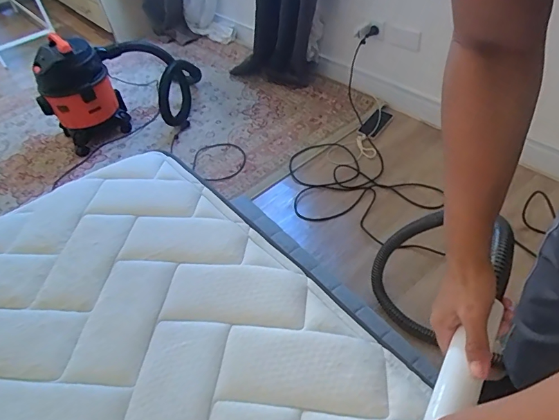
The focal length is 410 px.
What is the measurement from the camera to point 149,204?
755 millimetres

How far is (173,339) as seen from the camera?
54.8 cm

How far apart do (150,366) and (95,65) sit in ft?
4.643

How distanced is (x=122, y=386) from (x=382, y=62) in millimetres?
1355

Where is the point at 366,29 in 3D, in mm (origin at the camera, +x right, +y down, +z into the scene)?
(322, -668, 1506)

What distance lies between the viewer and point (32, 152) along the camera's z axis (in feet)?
5.666

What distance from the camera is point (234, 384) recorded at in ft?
1.637

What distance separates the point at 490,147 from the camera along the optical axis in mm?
388

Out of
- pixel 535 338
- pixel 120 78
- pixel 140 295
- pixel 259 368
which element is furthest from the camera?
pixel 120 78

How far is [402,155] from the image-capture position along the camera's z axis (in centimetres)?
142.2

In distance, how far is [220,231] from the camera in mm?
685

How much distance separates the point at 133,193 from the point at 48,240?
16.5cm

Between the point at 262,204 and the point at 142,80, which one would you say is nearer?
the point at 262,204

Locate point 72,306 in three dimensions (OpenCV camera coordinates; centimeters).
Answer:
(-31.0, 14.4, 60.8)

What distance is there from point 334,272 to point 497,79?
804 mm

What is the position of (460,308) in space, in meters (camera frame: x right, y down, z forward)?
(0.183, 0.100, 0.411)

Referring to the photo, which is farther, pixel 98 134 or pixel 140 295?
pixel 98 134

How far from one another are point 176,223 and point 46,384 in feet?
0.987

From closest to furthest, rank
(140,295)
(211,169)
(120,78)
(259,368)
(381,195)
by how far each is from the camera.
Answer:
1. (259,368)
2. (140,295)
3. (381,195)
4. (211,169)
5. (120,78)

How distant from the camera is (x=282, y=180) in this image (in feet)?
4.666

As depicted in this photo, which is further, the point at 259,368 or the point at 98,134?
the point at 98,134

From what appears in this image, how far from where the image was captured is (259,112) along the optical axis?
1.725 metres

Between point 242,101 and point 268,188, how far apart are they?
23.44 inches
